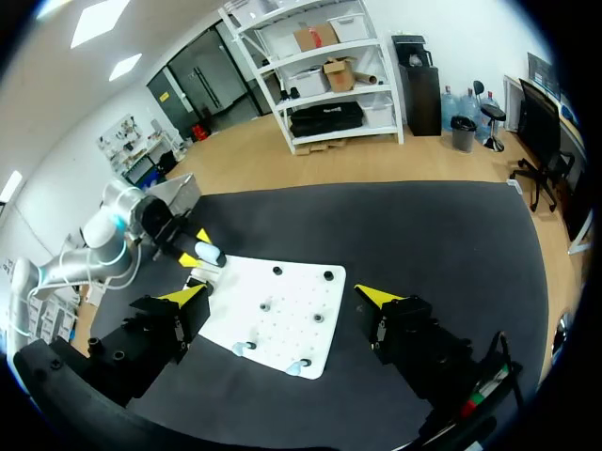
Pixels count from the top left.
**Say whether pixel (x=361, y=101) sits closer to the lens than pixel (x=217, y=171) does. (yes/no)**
Yes

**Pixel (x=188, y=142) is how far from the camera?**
About 426 cm

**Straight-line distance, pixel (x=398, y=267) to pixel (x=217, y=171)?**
About 268 cm

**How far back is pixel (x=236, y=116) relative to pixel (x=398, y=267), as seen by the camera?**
About 348 cm

